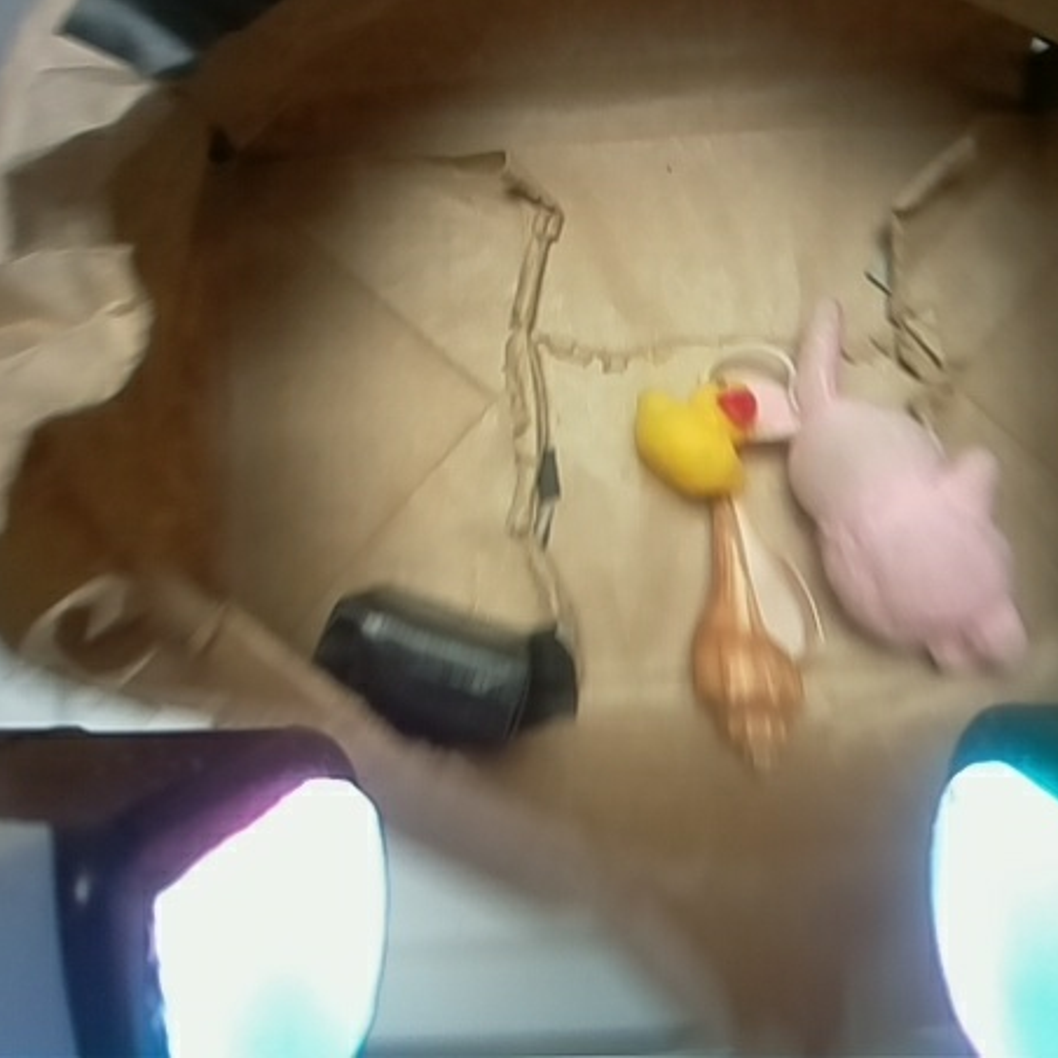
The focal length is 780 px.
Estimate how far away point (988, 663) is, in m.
0.19
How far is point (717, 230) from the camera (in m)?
0.22
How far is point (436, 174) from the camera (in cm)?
22.0
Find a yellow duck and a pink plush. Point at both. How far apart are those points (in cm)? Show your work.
Yellow duck: at (691, 438), depth ≈ 18.8 cm
Pink plush: at (909, 537), depth ≈ 17.8 cm
Difference across the image ≈ 5.5 cm
Depth difference = 18.8 − 17.8 = 1.0 cm
Straight-line distance = √(difference across the image² + depth difference²) = √(5.5² + 1.0²) = 5.6 cm
